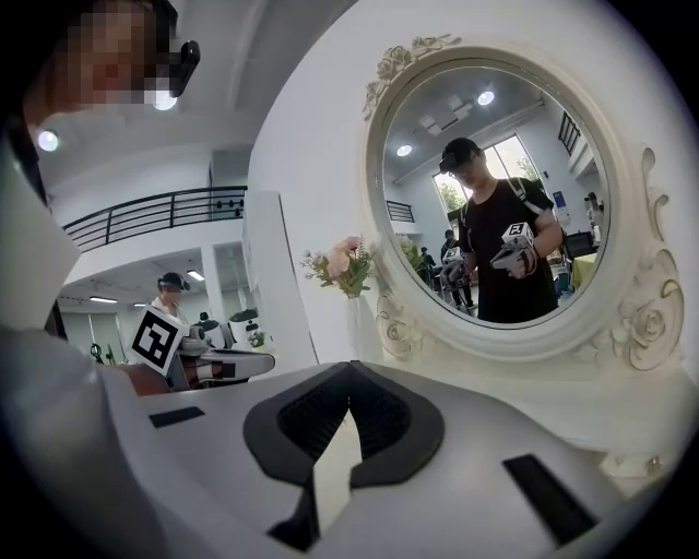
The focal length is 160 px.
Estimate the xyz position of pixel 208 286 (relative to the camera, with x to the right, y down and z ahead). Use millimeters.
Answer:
(-2360, 104, 2250)

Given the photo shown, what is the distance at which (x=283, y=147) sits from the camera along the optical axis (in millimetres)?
913

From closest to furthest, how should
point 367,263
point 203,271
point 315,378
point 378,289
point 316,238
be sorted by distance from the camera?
point 315,378
point 367,263
point 378,289
point 316,238
point 203,271

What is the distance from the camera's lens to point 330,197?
1.821 ft

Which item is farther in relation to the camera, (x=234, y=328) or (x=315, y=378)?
(x=234, y=328)

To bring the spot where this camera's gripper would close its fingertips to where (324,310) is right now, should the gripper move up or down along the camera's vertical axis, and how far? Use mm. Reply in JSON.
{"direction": "down", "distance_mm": 100}

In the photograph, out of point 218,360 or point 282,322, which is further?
point 282,322

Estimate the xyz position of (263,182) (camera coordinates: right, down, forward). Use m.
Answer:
(-0.920, -1.043, 1.496)

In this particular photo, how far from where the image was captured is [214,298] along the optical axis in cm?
228.1

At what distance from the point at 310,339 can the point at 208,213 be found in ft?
11.381

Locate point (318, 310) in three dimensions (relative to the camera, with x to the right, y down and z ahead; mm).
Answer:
(-173, 166, 886)

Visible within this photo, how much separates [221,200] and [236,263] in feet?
4.817

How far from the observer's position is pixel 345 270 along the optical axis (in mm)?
332

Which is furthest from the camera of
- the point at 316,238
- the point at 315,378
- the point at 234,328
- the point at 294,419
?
the point at 234,328

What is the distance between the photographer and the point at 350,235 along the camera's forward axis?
0.503 meters

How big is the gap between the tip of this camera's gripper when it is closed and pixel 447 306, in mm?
301

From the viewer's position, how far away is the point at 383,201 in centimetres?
39.3

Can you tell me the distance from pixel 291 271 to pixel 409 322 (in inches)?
35.39

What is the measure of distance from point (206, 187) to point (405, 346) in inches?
177.80

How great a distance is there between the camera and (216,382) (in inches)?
6.45

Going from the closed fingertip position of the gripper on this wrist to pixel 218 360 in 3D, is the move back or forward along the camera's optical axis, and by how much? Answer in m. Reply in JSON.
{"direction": "forward", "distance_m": 0.058}

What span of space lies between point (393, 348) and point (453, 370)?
16.3 cm

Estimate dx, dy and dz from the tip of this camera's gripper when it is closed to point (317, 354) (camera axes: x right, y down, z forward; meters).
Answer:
(-0.221, 0.465, 0.980)

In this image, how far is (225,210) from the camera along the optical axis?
9.132 feet

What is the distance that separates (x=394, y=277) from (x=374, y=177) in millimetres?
262

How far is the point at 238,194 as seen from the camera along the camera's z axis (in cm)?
292.4
